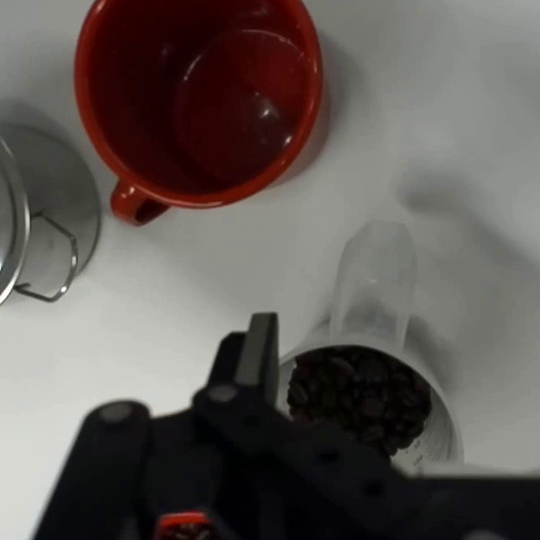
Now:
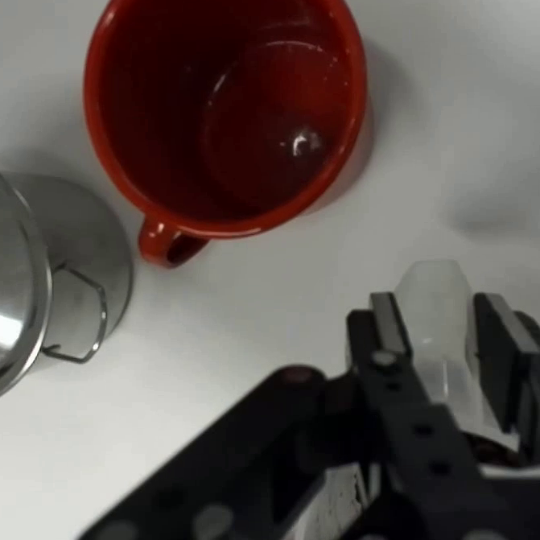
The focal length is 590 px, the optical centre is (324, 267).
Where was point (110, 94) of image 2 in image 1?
[97, 68]
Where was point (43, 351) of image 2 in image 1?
[16, 288]
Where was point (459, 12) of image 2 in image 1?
[413, 26]
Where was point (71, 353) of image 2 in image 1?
[40, 292]
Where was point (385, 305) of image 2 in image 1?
moved
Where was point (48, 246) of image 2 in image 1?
[28, 195]
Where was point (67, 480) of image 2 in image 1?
[24, 407]
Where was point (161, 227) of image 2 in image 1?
[132, 190]
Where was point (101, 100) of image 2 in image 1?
[89, 73]
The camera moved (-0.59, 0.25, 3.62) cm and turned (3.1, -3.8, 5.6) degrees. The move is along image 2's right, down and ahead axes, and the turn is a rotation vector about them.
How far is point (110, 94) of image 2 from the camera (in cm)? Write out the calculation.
Match in image 1: (97, 68)
Lens distortion: small
With the camera's turn undone = (97, 68) rotated by (-3.1, 3.8, -5.6) degrees = (128, 127)
Disparity in y = 127 - 94 = 33 px
Pixels from centre = 127 - 267 = -140 px
Depth = (focal length * move down - pixels from centre * move ahead) / disparity = (590 * 0.25 - (-140) * 3.62) / 33 = (147.5 - (-506.8)) / 33 = 654.3 / 33 = 19.8 cm
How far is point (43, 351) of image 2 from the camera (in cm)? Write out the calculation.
Match in image 1: (16, 288)
Lens distortion: small
With the camera's turn undone = (16, 288) rotated by (-3.1, 3.8, -5.6) degrees = (68, 346)
Disparity in x = 68 - 43 = 25 px
Pixels from centre = 68 - 324 = -256 px
Depth = (focal length * move right - pixels from centre * move ahead) / disparity = (590 * (-0.59) - (-256) * 3.62) / 25 = (-348.1 - (-926.72)) / 25 = 578.62 / 25 = 23.1 cm
